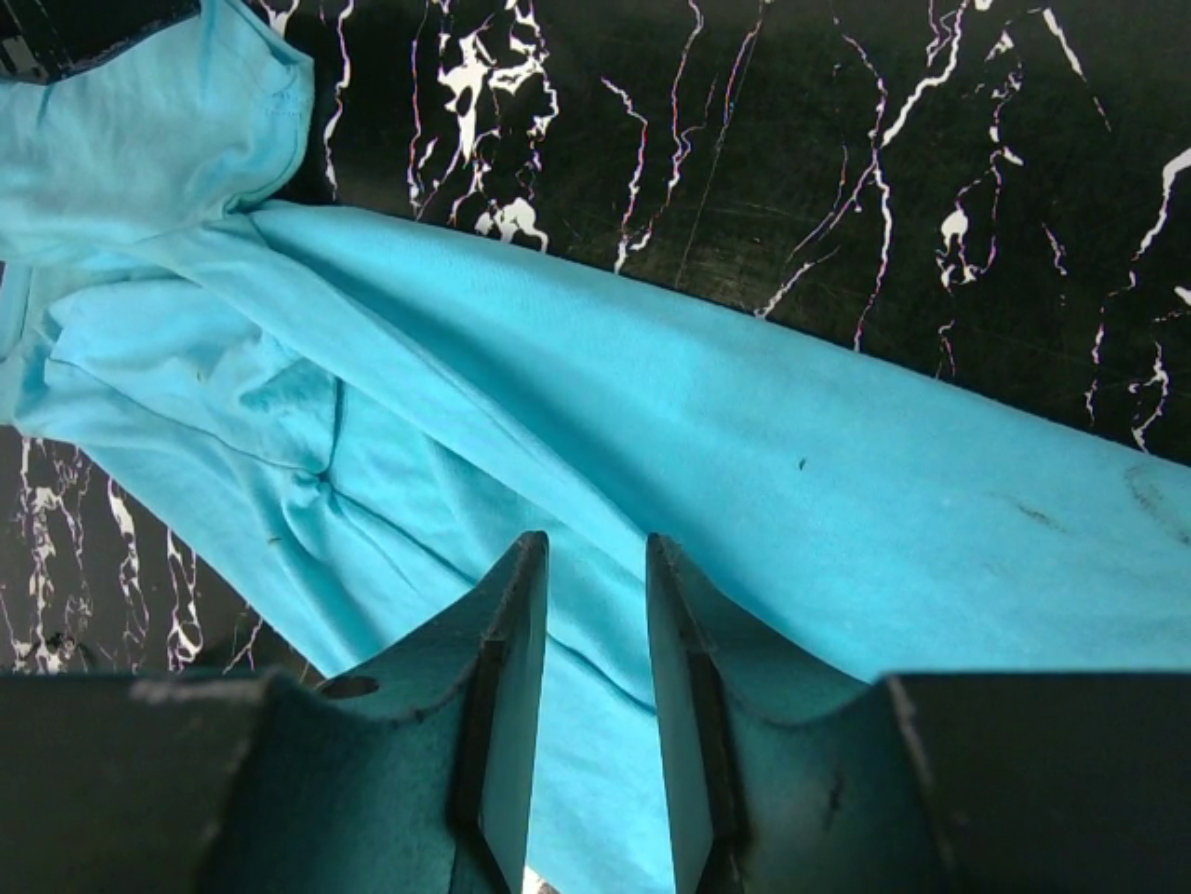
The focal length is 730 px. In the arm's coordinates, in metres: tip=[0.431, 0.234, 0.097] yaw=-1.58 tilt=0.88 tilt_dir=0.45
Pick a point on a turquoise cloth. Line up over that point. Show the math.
Turquoise cloth: at (419, 377)
Where the gripper would land: (724, 493)
Offset right in the picture ≈ -0.097 m
Offset up in the picture ≈ 0.035 m
Picture right, in the arm's axes = (cos(yaw), sin(yaw)) = (cos(-1.58), sin(-1.58)) = (-0.009, -1.000)
Picture up, in the arm's axes = (-sin(yaw), cos(yaw)) = (1.000, -0.009)
Move = offset right × picture right + offset up × picture up = -0.097 × (-0.009, -1.000) + 0.035 × (1.000, -0.009) = (0.036, 0.097) m
New position = tip + move = (0.431, 0.234) + (0.036, 0.097) = (0.467, 0.331) m
Distance to move = √(0.036² + 0.097²) = 0.103 m
Lined up before moving (within 0.02 m)? 0.103 ≥ 0.02, so no
